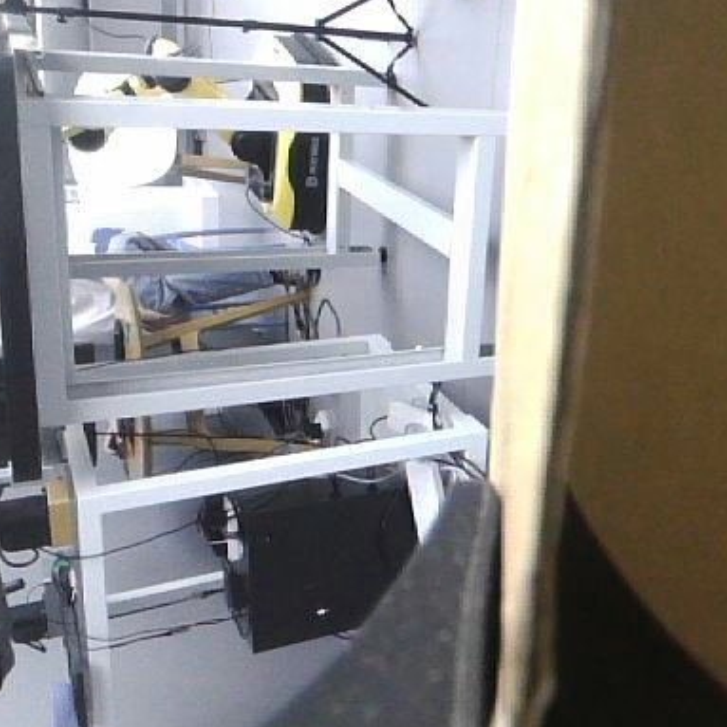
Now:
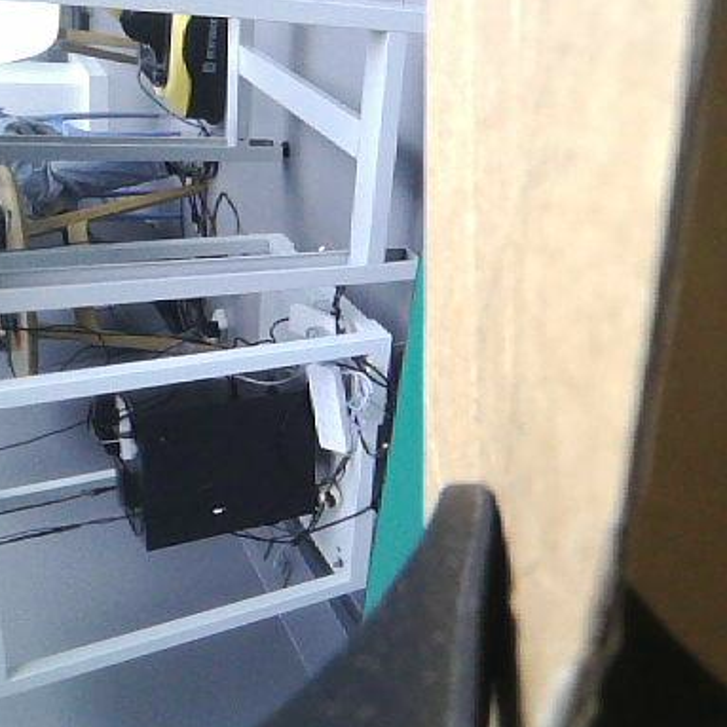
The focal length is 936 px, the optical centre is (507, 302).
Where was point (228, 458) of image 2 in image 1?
[330, 558]
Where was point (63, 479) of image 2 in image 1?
[173, 582]
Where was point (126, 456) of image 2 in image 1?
[233, 557]
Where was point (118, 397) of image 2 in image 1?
[226, 498]
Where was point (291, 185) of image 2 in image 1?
[388, 288]
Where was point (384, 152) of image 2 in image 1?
[475, 251]
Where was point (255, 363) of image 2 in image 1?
[356, 461]
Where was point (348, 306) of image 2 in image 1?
[444, 402]
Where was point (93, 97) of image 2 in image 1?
[206, 216]
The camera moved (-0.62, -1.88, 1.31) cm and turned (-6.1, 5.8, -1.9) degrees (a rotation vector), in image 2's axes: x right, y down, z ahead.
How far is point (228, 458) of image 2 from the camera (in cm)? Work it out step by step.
In image 1: (330, 558)
Lens distortion: small
Without the rotation = (330, 558) rotated by (6.1, -5.8, 1.9) degrees = (228, 451)
Parallax in y = 451 - 458 = -7 px, too small to triangulate
Estimated depth ~ 266.1 cm
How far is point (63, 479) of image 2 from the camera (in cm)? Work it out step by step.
In image 1: (173, 582)
Lens distortion: small
Without the rotation = (173, 582) rotated by (6.1, -5.8, 1.9) degrees = (64, 473)
Parallax in y = 473 - 479 = -6 px, too small to triangulate
Estimated depth ~ 298.5 cm
